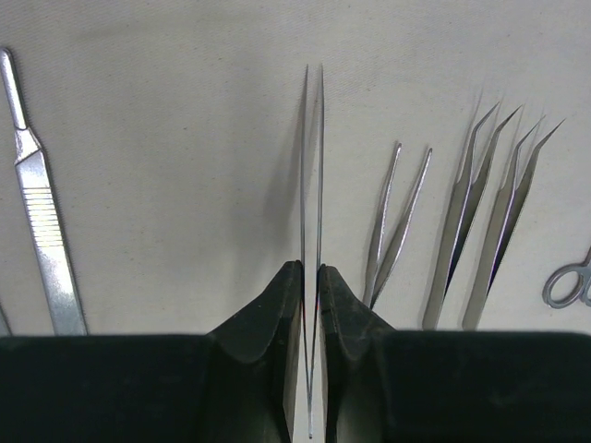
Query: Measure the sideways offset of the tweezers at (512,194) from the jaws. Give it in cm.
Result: Approximately 9.5 cm to the right.
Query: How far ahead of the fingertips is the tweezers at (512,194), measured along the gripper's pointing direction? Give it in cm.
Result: About 4.8 cm along the axis.
